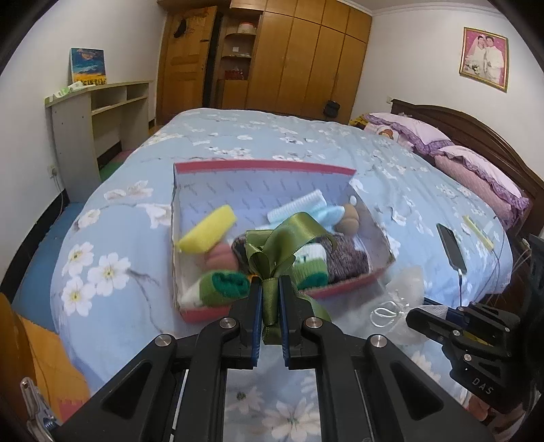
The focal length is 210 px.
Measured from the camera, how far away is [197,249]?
0.221 metres

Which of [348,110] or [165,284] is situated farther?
[348,110]

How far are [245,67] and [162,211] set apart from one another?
10.385 ft

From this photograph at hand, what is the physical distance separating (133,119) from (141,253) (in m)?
2.171

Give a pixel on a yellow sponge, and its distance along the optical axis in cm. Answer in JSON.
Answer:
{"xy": [207, 235], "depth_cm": 22.2}

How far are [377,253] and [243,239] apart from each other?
0.205m

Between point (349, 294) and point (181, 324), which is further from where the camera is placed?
point (349, 294)

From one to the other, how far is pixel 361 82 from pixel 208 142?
10.040 ft

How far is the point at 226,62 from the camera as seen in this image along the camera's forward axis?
236.1cm

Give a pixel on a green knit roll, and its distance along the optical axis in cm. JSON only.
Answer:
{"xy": [224, 286], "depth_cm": 17.7}

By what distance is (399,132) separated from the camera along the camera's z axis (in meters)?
1.206

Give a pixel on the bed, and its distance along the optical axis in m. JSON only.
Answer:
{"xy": [238, 136], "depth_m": 0.673}

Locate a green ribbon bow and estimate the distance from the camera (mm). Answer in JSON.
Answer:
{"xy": [282, 245], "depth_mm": 131}

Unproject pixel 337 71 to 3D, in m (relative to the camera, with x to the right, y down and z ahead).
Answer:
(0.937, -2.274, 2.296)

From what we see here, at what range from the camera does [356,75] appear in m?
2.348

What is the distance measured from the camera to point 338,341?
0.067m

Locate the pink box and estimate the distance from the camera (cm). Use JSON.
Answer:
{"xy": [262, 167], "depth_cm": 27.4}

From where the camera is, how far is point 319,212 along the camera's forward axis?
270 mm

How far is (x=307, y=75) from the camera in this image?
231.4cm

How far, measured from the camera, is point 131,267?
212 mm

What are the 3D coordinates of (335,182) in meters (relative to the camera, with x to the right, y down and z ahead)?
(0.105, -0.077, 0.332)

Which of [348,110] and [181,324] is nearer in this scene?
[181,324]
